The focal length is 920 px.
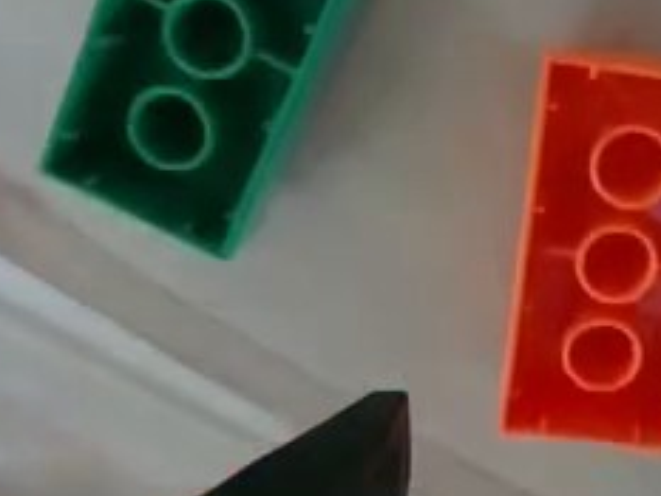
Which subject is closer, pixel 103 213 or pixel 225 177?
pixel 225 177

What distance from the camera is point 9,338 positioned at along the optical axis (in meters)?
0.207

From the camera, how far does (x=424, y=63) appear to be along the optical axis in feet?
0.558

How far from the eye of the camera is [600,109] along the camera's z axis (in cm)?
14.1

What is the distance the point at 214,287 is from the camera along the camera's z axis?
0.637 ft

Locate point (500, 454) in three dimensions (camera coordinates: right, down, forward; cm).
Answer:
(3.6, 4.4, 19.3)

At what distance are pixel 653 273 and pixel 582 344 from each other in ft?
0.061

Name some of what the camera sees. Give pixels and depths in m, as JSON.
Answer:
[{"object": "green block", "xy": [219, 12], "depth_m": 0.153}, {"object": "red block", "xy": [622, 253], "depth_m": 0.146}]

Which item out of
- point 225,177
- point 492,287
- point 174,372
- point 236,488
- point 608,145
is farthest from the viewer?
point 174,372

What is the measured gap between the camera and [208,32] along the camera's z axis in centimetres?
15.2

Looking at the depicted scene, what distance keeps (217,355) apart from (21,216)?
0.046 metres

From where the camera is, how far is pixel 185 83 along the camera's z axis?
0.506 feet

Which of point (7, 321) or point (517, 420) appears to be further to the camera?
point (7, 321)

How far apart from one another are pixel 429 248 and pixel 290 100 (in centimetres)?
4.8

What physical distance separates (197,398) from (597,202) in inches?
3.89

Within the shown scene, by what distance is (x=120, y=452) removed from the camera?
21.1 cm

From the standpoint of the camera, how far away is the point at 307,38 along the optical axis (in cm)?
15.0

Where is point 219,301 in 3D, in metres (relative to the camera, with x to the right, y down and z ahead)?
(-0.021, 0.011, 0.195)
